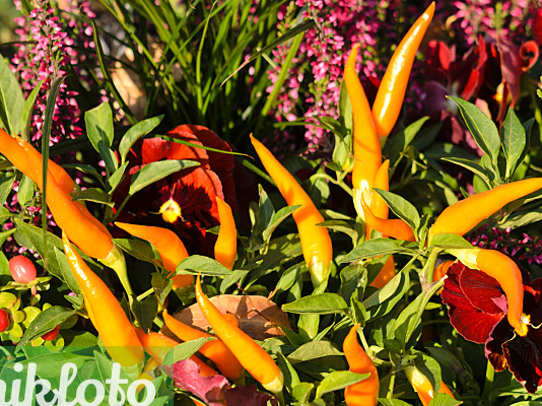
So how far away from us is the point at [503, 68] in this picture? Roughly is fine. 56cm.
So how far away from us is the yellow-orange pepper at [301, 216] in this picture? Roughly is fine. 51cm.
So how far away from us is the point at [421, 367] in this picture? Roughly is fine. 49cm.
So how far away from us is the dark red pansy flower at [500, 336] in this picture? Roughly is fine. 47cm.
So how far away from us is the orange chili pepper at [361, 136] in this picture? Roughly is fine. 50cm.
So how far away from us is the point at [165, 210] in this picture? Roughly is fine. 53cm.
